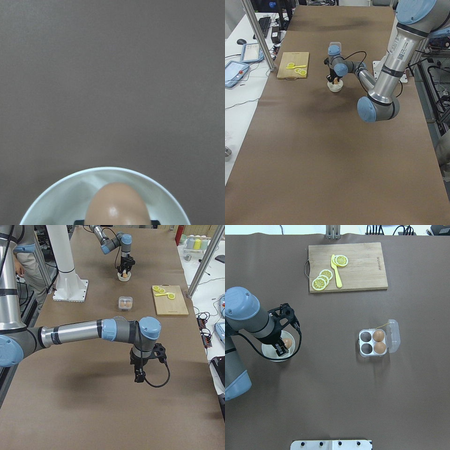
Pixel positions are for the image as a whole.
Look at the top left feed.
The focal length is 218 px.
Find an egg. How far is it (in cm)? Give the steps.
Pixel: (115, 206)
Edges: (90, 203), (145, 203)
Span in the image = 145 - 90 = 55 px
True span ≈ 3.5 cm
Depth = focal length × true span / span in the image = 218 × 3.5 / 55 = 13.9 cm
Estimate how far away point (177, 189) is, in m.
0.19
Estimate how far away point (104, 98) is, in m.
0.19
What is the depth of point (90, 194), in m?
0.18
